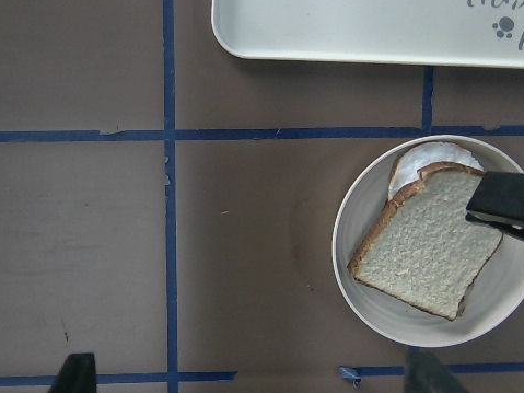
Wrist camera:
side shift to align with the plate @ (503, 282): 26.9 cm to the right
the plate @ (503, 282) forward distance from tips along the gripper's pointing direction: 32.0 cm
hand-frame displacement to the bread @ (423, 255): 17.8 cm to the right; 3.9 cm down; 28.9 cm forward
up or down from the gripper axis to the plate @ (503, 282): down
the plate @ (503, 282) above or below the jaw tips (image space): above
